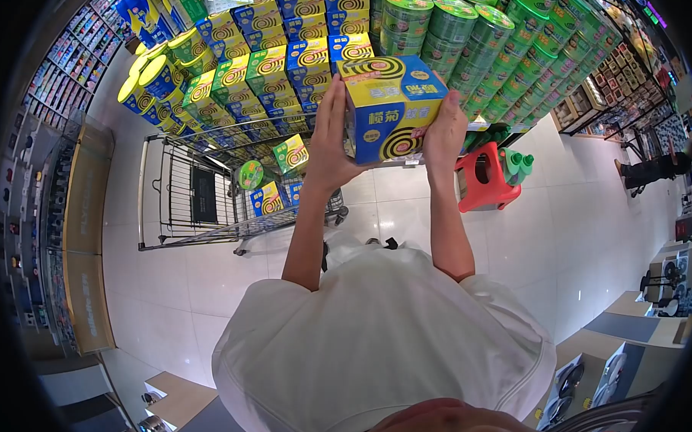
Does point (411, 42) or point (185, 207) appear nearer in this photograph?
point (411, 42)

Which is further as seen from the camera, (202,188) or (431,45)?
(202,188)

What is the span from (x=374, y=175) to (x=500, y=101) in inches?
38.07

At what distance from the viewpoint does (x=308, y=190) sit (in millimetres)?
366

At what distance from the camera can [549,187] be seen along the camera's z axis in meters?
1.443

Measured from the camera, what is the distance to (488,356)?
19.5cm

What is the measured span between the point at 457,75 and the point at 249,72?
2.387 ft

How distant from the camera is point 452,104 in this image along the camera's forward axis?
0.798 feet

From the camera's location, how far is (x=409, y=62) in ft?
0.960

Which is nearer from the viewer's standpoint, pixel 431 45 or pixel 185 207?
pixel 431 45

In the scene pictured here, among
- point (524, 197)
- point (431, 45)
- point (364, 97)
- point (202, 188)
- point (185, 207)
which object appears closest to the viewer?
point (364, 97)

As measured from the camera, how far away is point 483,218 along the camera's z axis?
1498 mm

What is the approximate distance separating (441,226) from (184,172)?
1022 mm

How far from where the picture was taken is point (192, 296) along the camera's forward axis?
4.879 ft

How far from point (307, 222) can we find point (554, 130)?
2.536 metres

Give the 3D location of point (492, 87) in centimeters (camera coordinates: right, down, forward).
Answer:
(60.2, -52.2, 71.5)

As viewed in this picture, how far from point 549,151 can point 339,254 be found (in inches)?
85.54

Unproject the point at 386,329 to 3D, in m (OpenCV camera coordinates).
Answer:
(0.048, 0.140, 0.261)

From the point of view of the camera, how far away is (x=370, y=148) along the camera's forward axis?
30.6 centimetres

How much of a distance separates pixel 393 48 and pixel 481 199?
1.088 meters

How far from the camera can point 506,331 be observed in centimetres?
22.4

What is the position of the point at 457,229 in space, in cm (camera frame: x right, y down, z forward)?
(17.9, 2.4, 34.8)

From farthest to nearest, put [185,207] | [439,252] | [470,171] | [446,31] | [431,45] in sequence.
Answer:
[470,171] → [185,207] → [431,45] → [446,31] → [439,252]
